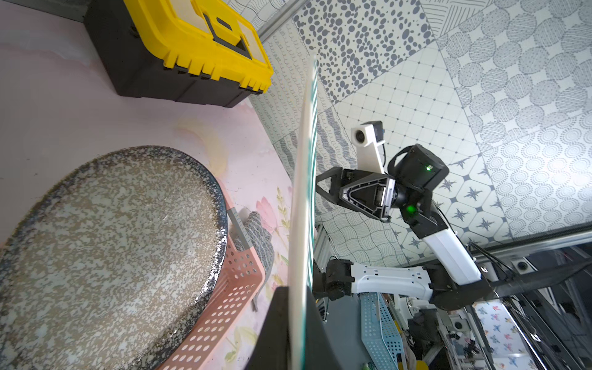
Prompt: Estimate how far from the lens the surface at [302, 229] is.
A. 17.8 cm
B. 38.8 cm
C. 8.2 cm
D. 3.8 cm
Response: C

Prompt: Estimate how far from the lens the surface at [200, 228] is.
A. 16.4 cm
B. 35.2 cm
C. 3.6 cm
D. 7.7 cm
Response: B

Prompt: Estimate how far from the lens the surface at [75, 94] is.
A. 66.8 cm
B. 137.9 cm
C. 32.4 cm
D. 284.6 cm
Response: C

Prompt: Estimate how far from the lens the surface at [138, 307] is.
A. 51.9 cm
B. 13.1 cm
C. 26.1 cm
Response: C

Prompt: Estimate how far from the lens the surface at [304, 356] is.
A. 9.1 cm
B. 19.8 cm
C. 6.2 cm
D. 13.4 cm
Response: C

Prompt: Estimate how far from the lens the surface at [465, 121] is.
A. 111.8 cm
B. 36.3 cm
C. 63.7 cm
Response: C

